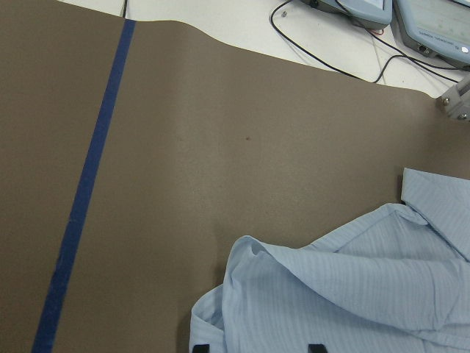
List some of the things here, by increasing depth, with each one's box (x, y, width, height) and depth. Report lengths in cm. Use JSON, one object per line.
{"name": "light blue striped shirt", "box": [189, 169, 281, 184], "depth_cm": 27.5}
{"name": "gray electronic device", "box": [394, 0, 76, 71], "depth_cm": 68.0}

